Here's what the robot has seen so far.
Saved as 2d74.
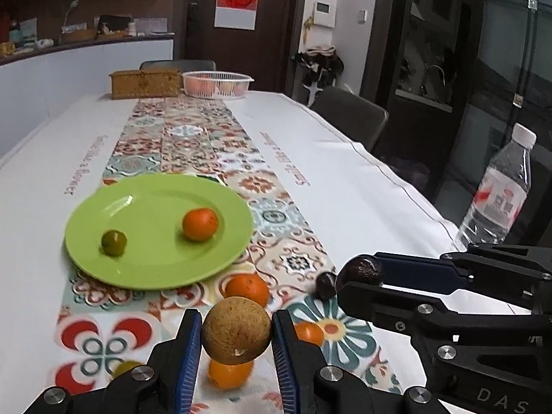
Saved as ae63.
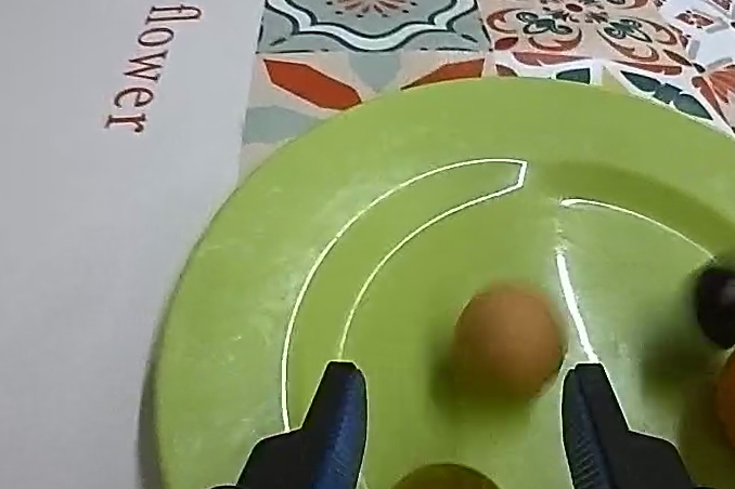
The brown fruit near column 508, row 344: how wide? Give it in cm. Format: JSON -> {"estimate_cm": 2.9}
